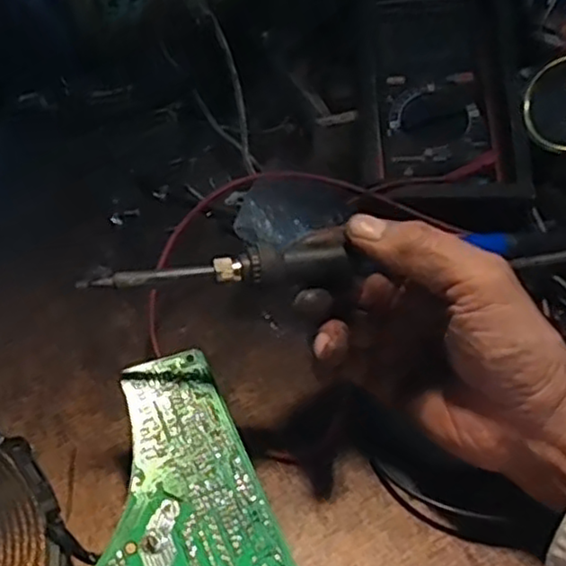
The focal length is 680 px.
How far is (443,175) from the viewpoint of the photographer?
46.3cm

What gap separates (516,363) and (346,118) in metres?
0.300

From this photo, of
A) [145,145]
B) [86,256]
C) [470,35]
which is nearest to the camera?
[86,256]

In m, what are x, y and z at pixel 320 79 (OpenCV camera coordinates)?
(0.031, -0.171, 0.583)

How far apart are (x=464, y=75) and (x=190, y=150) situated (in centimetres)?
22.2

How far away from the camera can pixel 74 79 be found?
0.610 meters

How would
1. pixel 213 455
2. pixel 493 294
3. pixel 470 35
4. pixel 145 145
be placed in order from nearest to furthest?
1. pixel 493 294
2. pixel 213 455
3. pixel 470 35
4. pixel 145 145

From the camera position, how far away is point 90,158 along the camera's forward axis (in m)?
0.564

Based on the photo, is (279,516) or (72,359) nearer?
(279,516)

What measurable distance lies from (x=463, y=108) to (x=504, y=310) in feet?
0.844

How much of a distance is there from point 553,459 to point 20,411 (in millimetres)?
274

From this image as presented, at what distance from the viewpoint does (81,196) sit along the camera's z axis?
52.3 cm

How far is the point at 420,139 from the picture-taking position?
482mm

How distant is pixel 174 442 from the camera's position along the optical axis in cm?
31.0

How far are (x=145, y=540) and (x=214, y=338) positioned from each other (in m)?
0.156

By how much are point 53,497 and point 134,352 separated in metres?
0.104

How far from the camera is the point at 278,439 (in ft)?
1.188

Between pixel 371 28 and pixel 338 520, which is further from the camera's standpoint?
pixel 371 28

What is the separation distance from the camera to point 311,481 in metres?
0.347

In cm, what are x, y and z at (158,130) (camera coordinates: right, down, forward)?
(-10.9, -13.2, 59.3)

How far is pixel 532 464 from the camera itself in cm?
29.4

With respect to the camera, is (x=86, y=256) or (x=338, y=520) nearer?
(x=338, y=520)

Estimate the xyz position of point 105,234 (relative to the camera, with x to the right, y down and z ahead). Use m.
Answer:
(-0.128, -0.035, 0.484)
